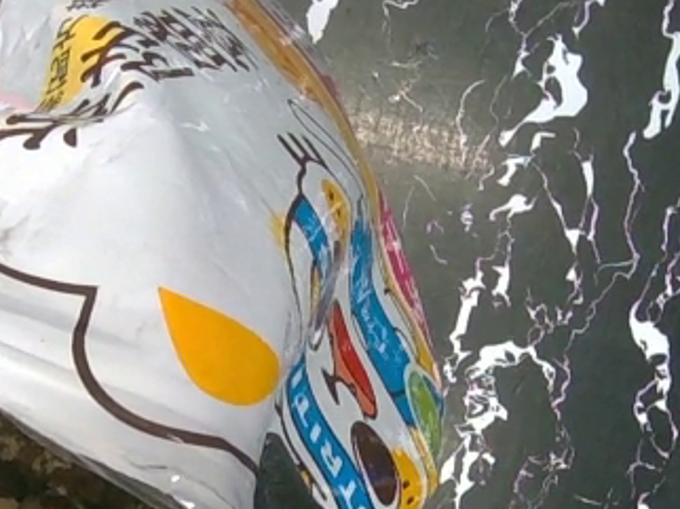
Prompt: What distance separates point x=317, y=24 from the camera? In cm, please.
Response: 42.0 centimeters.

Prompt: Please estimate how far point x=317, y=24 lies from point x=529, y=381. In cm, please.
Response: 21.4 centimeters.

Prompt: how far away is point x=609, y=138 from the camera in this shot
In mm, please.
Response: 443 millimeters.

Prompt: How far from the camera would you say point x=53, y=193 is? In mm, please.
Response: 130 millimeters.

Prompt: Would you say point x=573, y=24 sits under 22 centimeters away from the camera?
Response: No.

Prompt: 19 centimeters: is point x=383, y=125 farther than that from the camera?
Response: Yes.

